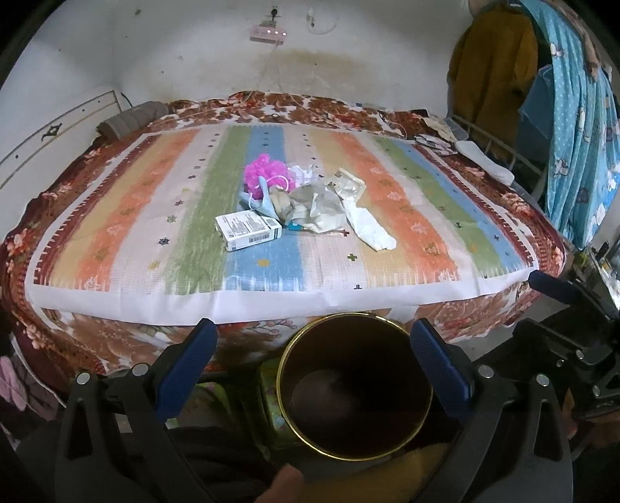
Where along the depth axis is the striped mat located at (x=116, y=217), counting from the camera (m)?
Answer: 0.386 metres
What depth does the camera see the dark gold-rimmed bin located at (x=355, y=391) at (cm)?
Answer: 50.4 centimetres
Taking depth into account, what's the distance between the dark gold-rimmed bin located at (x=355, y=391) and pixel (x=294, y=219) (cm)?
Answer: 42.4 centimetres
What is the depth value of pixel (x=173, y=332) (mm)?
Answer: 336 millimetres
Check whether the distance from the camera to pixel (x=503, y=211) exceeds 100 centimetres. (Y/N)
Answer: N
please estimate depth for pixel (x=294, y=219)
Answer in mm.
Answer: 410 millimetres
